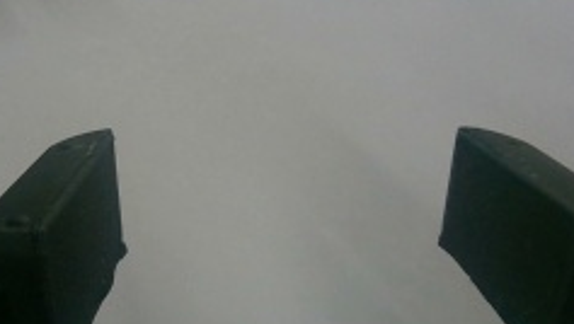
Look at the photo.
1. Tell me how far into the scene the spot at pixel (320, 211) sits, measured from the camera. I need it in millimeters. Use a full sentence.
The range from the camera to the spot at pixel (320, 211) is 183 mm.
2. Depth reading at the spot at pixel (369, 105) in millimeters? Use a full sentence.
The z-distance from the camera to the spot at pixel (369, 105) is 201 mm.
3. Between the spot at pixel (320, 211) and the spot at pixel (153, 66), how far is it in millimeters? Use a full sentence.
From the spot at pixel (153, 66) to the spot at pixel (320, 211) it is 106 mm.
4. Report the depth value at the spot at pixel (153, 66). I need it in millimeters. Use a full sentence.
As far as I can tell, the spot at pixel (153, 66) is 234 mm from the camera.
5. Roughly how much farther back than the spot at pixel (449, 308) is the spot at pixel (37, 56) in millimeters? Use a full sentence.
Measured from the camera, the spot at pixel (37, 56) sits behind the spot at pixel (449, 308) by 93 mm.
